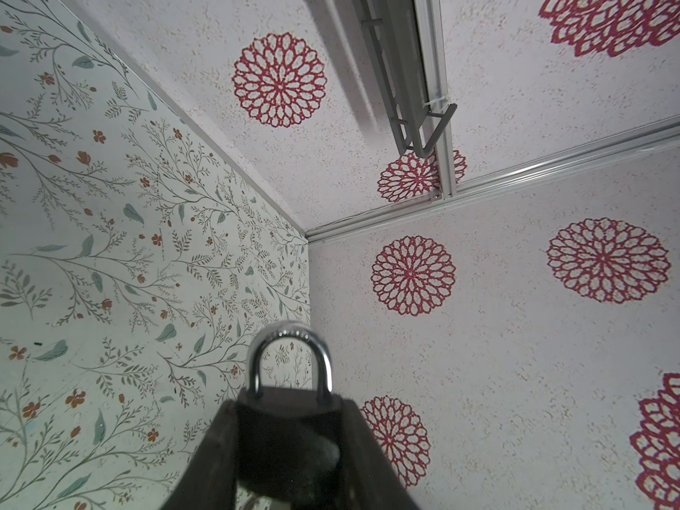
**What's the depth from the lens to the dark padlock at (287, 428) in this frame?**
3.1 inches

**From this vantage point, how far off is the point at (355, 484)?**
2.8 inches

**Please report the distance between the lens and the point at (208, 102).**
20.1 inches

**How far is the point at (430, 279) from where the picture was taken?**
30.7 inches

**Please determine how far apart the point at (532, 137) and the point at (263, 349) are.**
30.9 inches

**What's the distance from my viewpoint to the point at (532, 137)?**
27.3 inches

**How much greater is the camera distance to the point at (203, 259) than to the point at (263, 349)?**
14.2 inches

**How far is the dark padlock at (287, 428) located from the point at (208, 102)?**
23.2 inches

